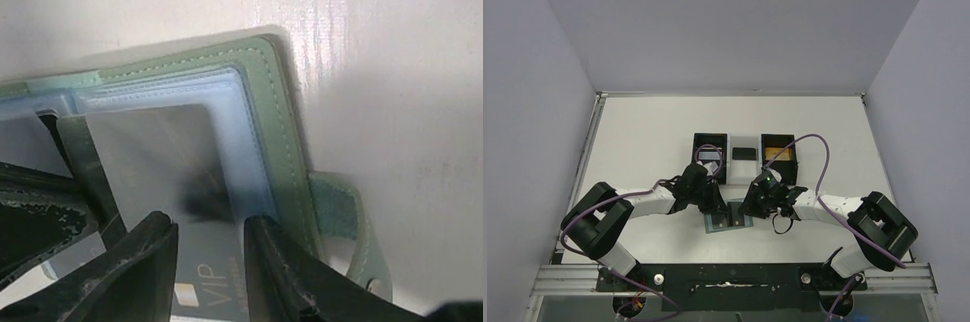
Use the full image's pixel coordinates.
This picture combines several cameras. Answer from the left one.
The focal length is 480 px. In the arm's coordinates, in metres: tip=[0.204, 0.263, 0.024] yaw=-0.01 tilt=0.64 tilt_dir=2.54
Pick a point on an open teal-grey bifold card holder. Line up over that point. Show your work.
Open teal-grey bifold card holder: at (271, 105)
Spot straight below the gripper: (229, 214)
Gap right in the image ≈ 0.010 m
Gap up in the image ≈ 0.038 m
Image right, in the arm's axes = (cos(yaw), sin(yaw)) = (cos(-0.01), sin(-0.01)) = (1.000, -0.010)
Image up, in the arm's axes = (-sin(yaw), cos(yaw)) = (0.010, 1.000)
Move = gap right × image right + gap up × image up = 0.010 × (1.000, -0.010) + 0.038 × (0.010, 1.000) = (0.010, 0.038) m
New position = tip + move = (0.204, 0.263) + (0.010, 0.038) = (0.214, 0.301) m
Length of the move = √(0.010² + 0.038²) = 0.039 m
Lined up before moving (within 0.02 m)? 0.039 ≥ 0.02, so no
